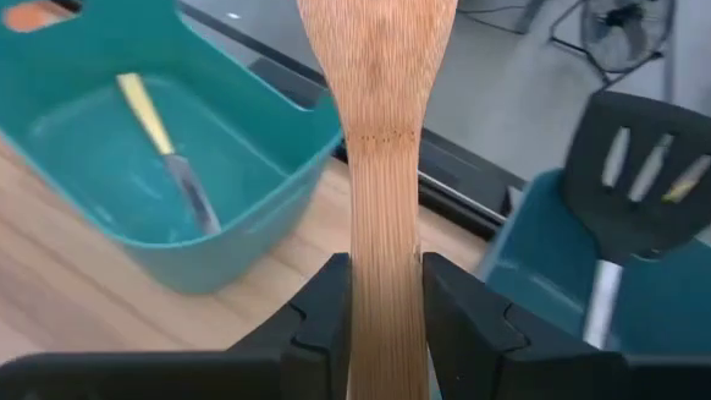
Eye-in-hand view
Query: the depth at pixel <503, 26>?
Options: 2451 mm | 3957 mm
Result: 2451 mm
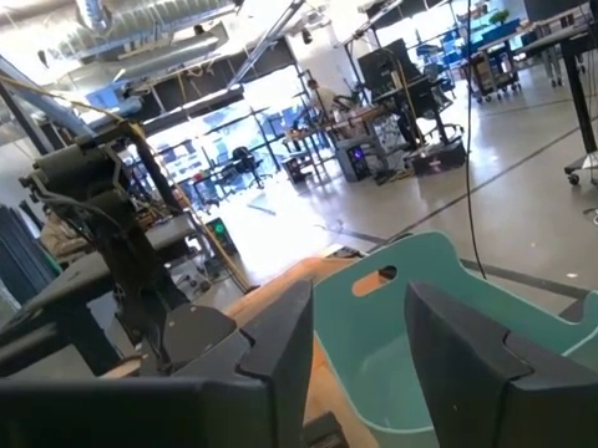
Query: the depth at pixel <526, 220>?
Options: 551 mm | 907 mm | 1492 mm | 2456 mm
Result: 2456 mm
